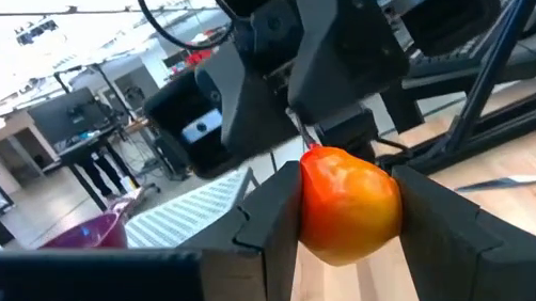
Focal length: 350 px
From this photo, how wide is the small orange-red pear-shaped toy fruit seen at (x=351, y=211) (inches)? Roughly is fine.
Answer:
1 in
From this vantage point, how far off is the small orange-red pear-shaped toy fruit seen at (x=351, y=211) (inches)? Roughly is fine.
Answer:
3 in
